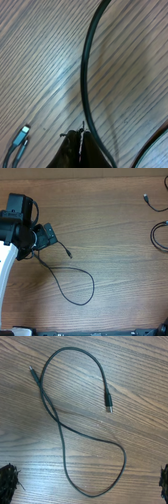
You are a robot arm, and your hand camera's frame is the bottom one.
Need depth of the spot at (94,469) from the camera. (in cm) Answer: 35.3
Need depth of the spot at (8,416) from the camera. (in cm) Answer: 28.9
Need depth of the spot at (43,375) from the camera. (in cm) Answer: 28.0
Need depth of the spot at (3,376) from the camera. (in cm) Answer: 27.1
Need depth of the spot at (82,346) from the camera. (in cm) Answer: 28.1
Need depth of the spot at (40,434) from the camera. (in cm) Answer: 30.9
